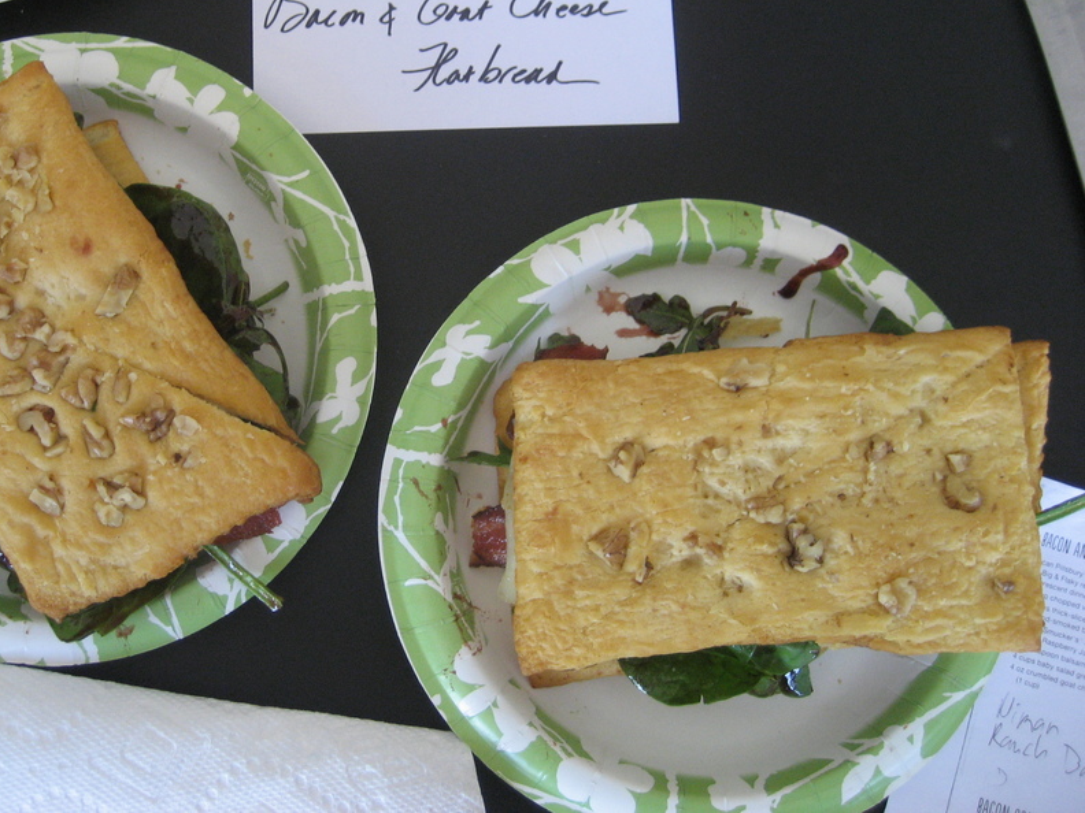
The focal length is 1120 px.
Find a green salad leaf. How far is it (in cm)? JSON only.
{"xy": [218, 281], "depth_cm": 32.5}
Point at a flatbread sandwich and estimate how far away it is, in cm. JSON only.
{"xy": [55, 349], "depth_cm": 29.9}
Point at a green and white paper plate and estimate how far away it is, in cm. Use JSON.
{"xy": [170, 148], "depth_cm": 34.5}
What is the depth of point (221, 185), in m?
0.344
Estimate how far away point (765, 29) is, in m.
0.359
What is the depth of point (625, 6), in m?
0.359
